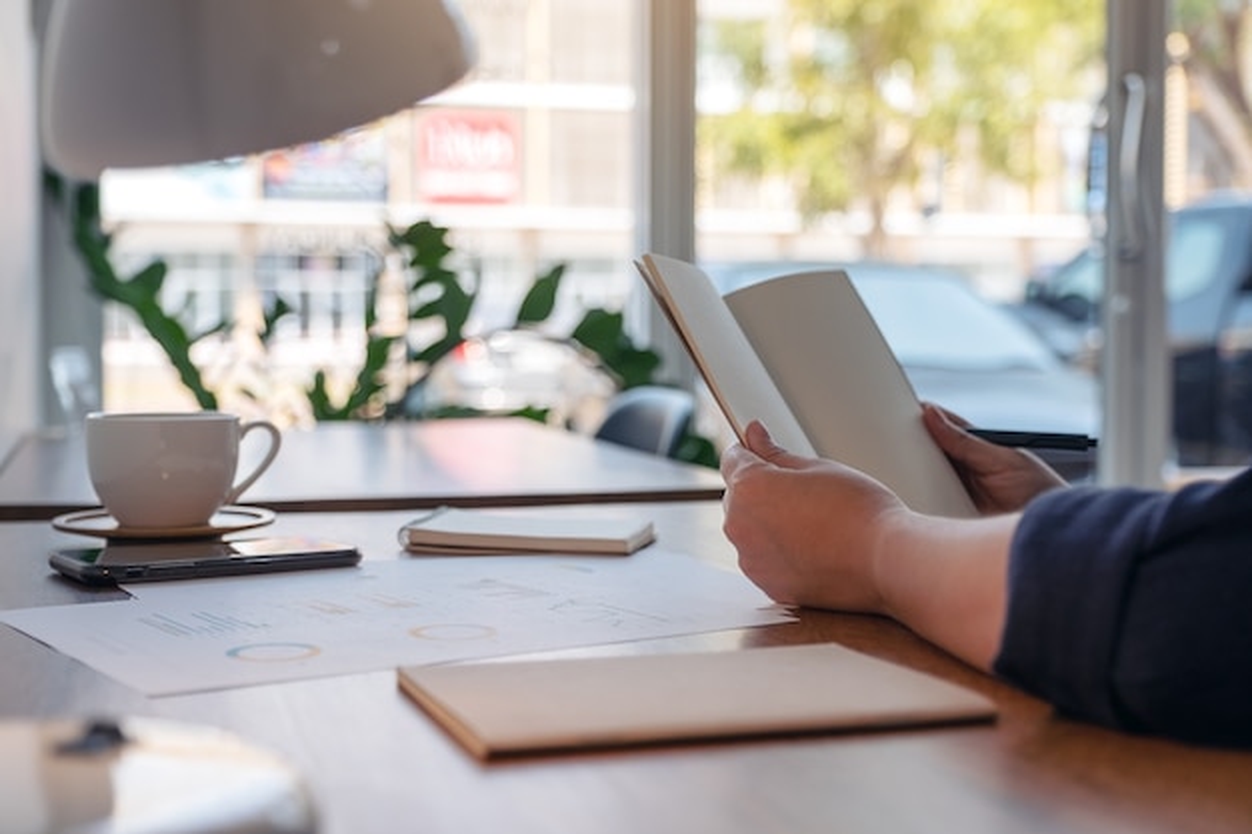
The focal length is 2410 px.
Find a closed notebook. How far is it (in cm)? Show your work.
Pixel: (679, 697)
Edges: (415, 701), (987, 701)
Apparent size = 987 - 415 = 572 px
True size ≈ 22.6 cm
Distance = focal length · true size / apparent size = 2410 · 22.6 / 572 = 95.2 cm
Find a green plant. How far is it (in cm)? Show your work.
Pixel: (383, 347)
Edges: (89, 275), (713, 449)
Apparent size = √((713 - 89)² + (449 - 275)²) = 648 px
True size ≈ 75.6 cm
Distance = focal length · true size / apparent size = 2410 · 75.6 / 648 = 281.2 cm
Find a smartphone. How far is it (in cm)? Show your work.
Pixel: (197, 561)
Edges: (53, 565), (357, 553)
Apparent size = √((357 - 53)² + (565 - 553)²) = 304 px
True size ≈ 15.6 cm
Distance = focal length · true size / apparent size = 2410 · 15.6 / 304 = 123.7 cm
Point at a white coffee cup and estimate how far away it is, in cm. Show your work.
Pixel: (171, 465)
Edges: (89, 471), (277, 453)
Apparent size = √((277 - 89)² + (471 - 453)²) = 189 px
True size ≈ 10.3 cm
Distance = focal length · true size / apparent size = 2410 · 10.3 / 189 = 131.3 cm
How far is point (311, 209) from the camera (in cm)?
311.2
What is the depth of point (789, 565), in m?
1.126
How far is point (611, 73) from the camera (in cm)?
322.2
